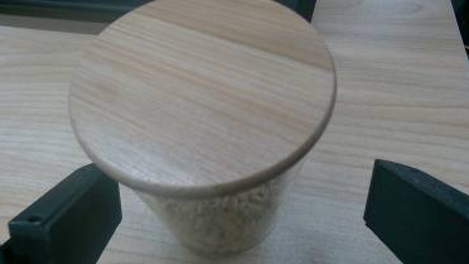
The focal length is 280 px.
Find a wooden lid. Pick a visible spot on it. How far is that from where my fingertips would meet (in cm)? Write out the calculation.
Where the fingertips would meet: pixel (239, 168), depth ≈ 11.2 cm
Wooden lid: pixel (202, 89), depth ≈ 6.4 cm
Forward = object depth - fingertip depth = 6.4 - 11.2 = -4.8 cm
Right of the fingertips ≈ -1.2 cm
Down from the fingertips ≈ -2.1 cm
Total distance = sqrt(forward^2 + right^2 + down^2) = sqrt((-4.8)^2 + (-1.2)^2 + (-2.1)^2) = 5.4 cm
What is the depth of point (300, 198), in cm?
13.5
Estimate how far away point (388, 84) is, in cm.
16.8
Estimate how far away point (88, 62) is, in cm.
7.1
